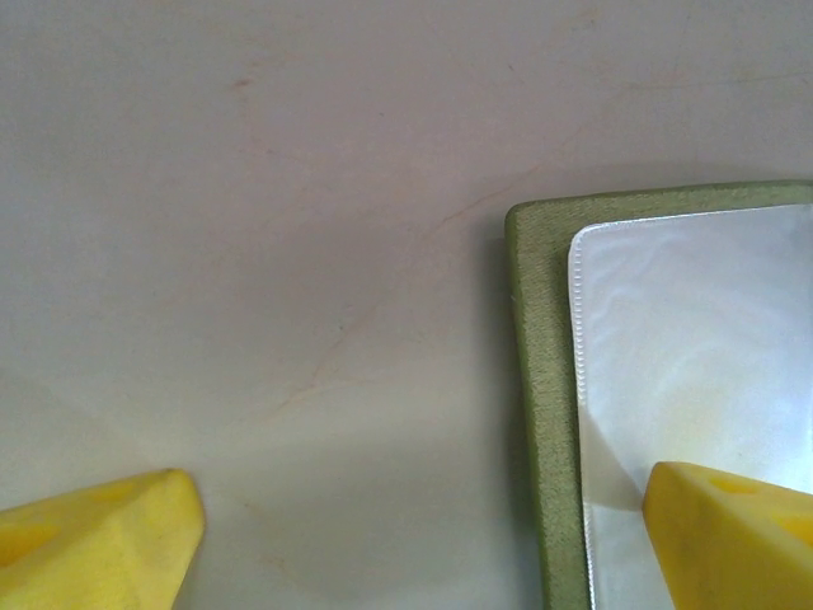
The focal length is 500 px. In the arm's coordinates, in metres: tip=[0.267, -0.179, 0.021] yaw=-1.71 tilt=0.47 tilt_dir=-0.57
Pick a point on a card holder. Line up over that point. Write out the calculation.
Card holder: at (540, 381)
Going straight down, the gripper lands at: (407, 475)
Gap right in the picture ≈ 0.026 m
Gap up in the picture ≈ 0.020 m
Picture right, in the arm's axes = (cos(yaw), sin(yaw)) = (cos(-1.71), sin(-1.71)) = (-0.139, -0.990)
Picture up, in the arm's axes = (-sin(yaw), cos(yaw)) = (0.990, -0.139)
Move = gap right × picture right + gap up × picture up = 0.026 × (-0.139, -0.990) + 0.020 × (0.990, -0.139) = (0.016, -0.029) m
New position = tip + move = (0.267, -0.179) + (0.016, -0.029) = (0.283, -0.208) m
Distance to move = √(0.016² + (-0.029)²) = 0.033 m
Lined up before moving (within 0.02 m)? 0.033 ≥ 0.02, so no
